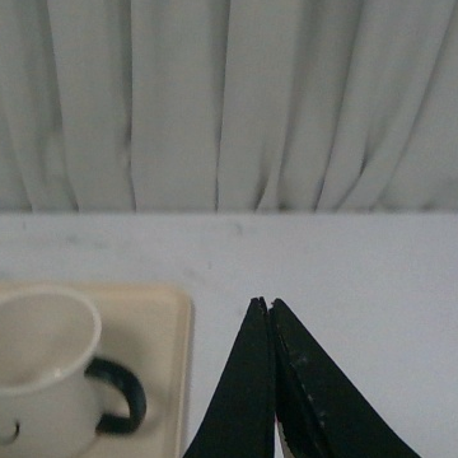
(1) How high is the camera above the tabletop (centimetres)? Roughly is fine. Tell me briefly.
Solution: The camera is at 34 cm.
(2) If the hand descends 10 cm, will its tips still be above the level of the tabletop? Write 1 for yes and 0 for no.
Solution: 1
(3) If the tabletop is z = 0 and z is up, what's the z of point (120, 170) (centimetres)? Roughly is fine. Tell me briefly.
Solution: Its height is 7 cm.
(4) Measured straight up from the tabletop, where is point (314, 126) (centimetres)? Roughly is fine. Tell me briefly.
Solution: It's 13 cm up.
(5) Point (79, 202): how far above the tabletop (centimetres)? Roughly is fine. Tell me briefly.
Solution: Its height is 2 cm.
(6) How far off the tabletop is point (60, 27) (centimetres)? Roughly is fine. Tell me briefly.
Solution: Its height is 24 cm.
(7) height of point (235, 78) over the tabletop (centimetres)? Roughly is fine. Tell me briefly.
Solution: Its height is 19 cm.
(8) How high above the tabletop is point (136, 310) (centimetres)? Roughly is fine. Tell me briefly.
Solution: It's 0 cm up.
